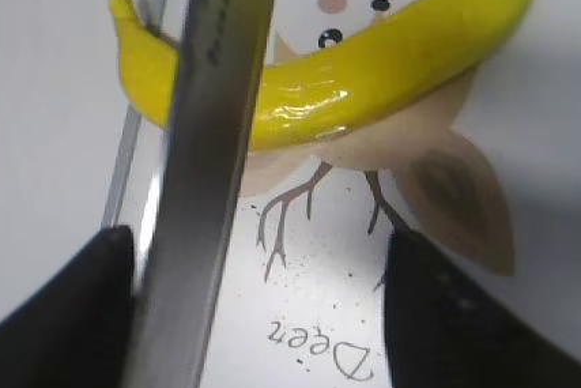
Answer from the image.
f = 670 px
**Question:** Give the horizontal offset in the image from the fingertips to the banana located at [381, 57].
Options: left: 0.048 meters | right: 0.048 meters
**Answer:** right: 0.048 meters

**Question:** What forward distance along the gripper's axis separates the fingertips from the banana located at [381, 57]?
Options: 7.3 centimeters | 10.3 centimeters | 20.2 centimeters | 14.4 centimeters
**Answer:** 14.4 centimeters

